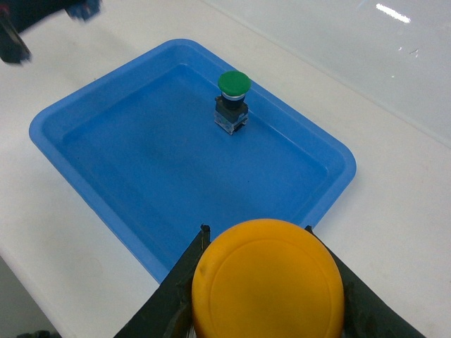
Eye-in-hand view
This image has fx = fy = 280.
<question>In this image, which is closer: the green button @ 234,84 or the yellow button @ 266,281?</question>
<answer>the yellow button</answer>
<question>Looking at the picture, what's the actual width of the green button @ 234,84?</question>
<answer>approximately 0.037 m</answer>
